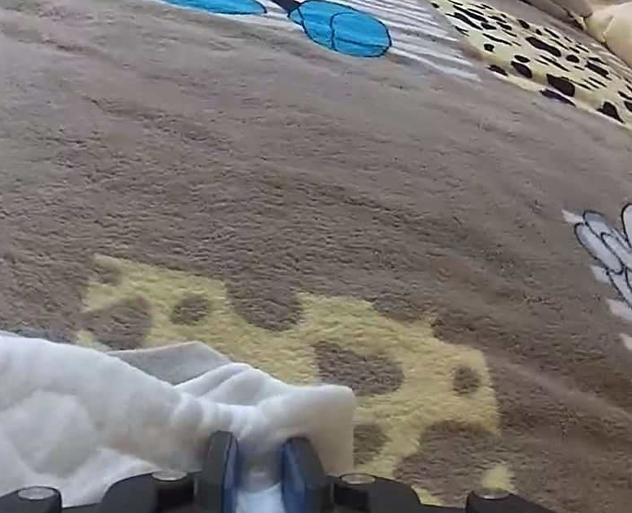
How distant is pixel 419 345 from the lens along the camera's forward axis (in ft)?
0.677

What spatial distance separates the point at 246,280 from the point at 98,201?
61mm

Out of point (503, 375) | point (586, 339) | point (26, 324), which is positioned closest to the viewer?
point (26, 324)

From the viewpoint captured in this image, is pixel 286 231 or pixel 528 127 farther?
pixel 528 127

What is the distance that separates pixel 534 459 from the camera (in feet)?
0.602

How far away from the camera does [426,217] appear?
262mm

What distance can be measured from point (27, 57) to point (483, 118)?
270 millimetres

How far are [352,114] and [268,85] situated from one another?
46mm

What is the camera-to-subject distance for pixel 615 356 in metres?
0.237

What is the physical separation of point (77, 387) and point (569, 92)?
0.494m

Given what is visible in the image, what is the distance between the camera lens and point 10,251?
0.588 ft

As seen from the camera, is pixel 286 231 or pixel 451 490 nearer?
pixel 451 490

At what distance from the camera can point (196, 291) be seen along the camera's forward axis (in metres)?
0.192

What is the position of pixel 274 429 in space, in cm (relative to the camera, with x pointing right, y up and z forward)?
(-0.9, -3.7, 12.7)

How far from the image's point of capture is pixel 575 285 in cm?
26.5

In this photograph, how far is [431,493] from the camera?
0.536ft

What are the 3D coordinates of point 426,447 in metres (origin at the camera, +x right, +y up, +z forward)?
(0.034, -0.057, 0.175)

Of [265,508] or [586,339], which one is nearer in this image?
[265,508]

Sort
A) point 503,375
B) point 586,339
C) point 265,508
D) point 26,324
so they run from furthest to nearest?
1. point 586,339
2. point 503,375
3. point 26,324
4. point 265,508

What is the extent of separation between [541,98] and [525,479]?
13.93 inches

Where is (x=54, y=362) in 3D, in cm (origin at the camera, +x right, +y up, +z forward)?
(-5.3, -2.1, 11.4)

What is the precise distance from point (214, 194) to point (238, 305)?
0.056 metres

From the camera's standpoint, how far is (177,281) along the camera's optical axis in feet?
0.632
